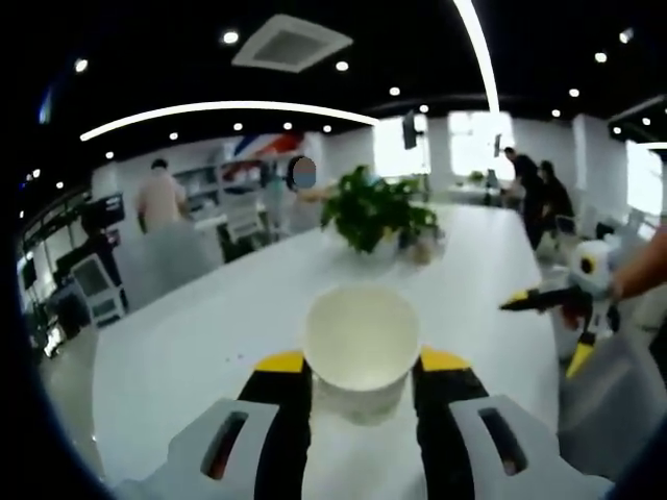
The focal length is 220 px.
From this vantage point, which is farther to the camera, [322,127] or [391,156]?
[322,127]

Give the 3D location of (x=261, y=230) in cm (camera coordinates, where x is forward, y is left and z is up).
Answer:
(271.3, 124.6, 34.2)

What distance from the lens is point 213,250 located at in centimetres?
229.9

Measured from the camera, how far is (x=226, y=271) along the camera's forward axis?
33.01 inches

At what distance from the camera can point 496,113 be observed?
3589mm

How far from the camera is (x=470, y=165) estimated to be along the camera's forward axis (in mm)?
4601

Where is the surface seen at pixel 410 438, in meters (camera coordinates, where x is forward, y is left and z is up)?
(0.223, -0.074, -0.249)

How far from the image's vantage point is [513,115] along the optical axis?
342.0 cm

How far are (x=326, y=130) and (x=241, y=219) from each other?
528.4 centimetres

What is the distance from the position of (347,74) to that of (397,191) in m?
3.92

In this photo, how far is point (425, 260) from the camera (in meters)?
0.73

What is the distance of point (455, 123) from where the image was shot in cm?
438.2

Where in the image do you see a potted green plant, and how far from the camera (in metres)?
(374, 214), 0.624 metres

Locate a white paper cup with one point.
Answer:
[362,350]

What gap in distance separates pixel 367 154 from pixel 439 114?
2.42 metres

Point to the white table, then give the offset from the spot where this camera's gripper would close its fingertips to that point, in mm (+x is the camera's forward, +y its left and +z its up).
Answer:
[176, 354], offset (245, 438, -189)

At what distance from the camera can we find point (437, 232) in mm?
763

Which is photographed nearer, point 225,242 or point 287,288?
point 287,288

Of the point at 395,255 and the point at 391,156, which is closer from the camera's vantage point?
the point at 395,255

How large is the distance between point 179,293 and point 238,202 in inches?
85.49
